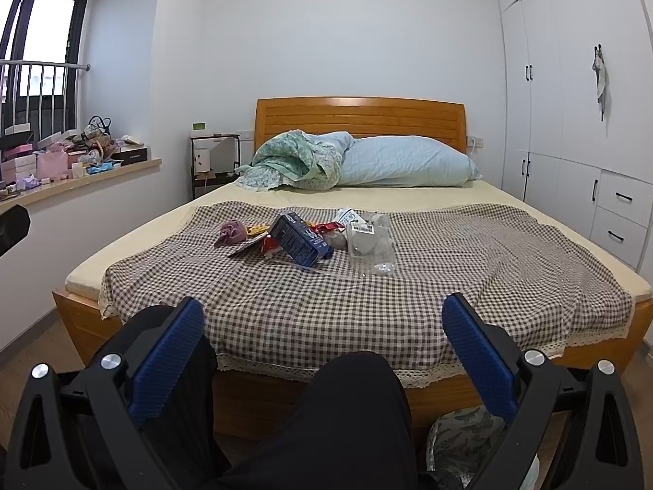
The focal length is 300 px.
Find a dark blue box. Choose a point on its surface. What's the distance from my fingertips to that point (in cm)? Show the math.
Where the fingertips would meet: pixel (326, 295), depth ≈ 12.9 cm
Dark blue box: pixel (302, 239), depth ≈ 64.6 cm
Forward = object depth - fingertip depth = 64.6 - 12.9 = 51.7 cm
Right of the fingertips ≈ -4.8 cm
Down from the fingertips ≈ 1.9 cm
Distance = √(forward² + right² + down²) = √(51.7² + (-4.8)² + 1.9²) = 52.0 cm
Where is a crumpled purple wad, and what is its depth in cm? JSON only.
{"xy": [231, 231], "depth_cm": 81.7}
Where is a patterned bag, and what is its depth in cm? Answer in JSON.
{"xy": [464, 437], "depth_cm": 49.9}
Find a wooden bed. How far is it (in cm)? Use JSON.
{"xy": [364, 116], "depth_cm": 226.0}
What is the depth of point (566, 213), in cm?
137.7
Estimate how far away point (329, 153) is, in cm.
155.8
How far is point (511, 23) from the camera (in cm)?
176.6
